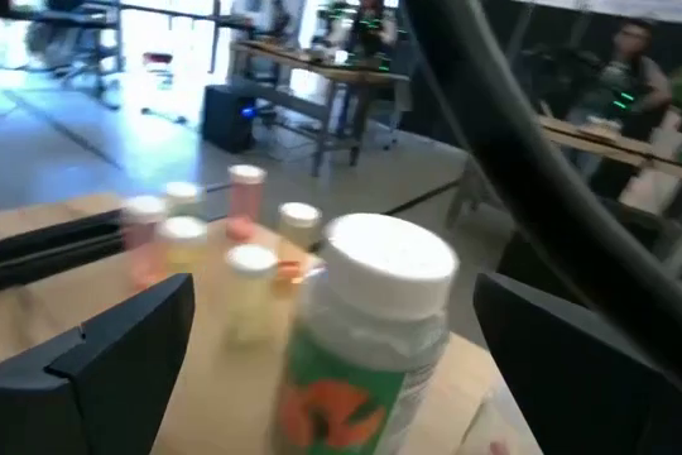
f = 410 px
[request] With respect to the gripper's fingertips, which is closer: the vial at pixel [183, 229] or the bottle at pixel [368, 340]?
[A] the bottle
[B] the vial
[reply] A
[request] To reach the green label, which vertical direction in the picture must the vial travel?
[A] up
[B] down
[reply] B
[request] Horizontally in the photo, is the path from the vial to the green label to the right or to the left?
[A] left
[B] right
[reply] B
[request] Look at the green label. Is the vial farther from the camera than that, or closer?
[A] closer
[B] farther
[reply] B
